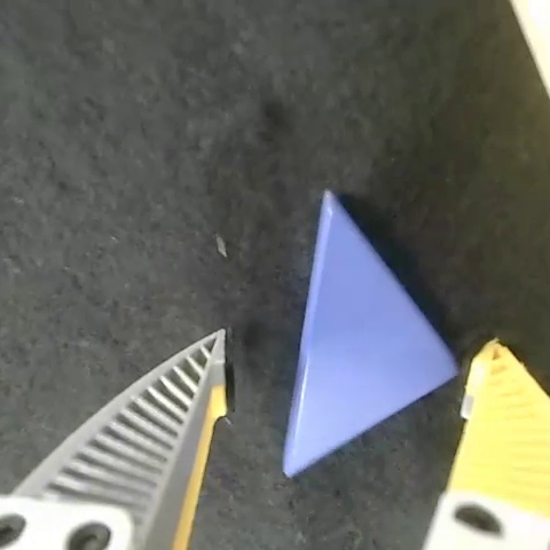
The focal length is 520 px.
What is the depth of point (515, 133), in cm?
10.9
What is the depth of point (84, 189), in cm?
13.3
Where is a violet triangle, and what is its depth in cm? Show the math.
Position in the image: (364, 345)
Opposite edges: (302, 333), (456, 355)
Span in pixels = sqrt((456 - 302)**2 + (355 - 333)**2) = 156 px
Real span ~ 3.7 cm
Depth = focal length * real span / span in pixels = 520 * 3.7 / 156 = 12.3 cm
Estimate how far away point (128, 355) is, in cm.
14.3
